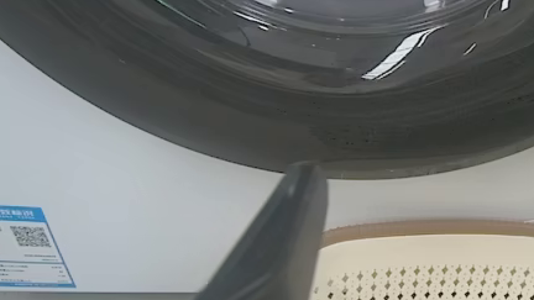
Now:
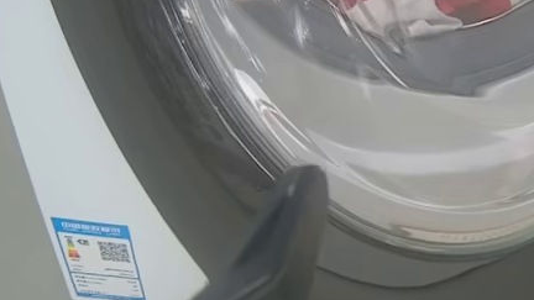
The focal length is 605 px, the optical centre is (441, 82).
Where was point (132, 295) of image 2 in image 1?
[60, 281]
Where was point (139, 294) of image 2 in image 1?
[66, 280]
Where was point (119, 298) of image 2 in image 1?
[45, 285]
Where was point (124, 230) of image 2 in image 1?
[37, 212]
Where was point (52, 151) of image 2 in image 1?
out of view
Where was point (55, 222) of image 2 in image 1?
out of view
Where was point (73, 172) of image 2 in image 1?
out of view
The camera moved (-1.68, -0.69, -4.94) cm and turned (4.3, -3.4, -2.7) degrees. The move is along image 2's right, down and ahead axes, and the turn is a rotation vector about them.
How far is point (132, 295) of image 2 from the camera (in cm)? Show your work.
In image 1: (60, 281)
Lens distortion: too large to triangulate
Depth by eye ≈ 59.8 cm
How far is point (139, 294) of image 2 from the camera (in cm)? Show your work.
In image 1: (66, 280)
Lens distortion: too large to triangulate
Depth by eye ≈ 59.6 cm
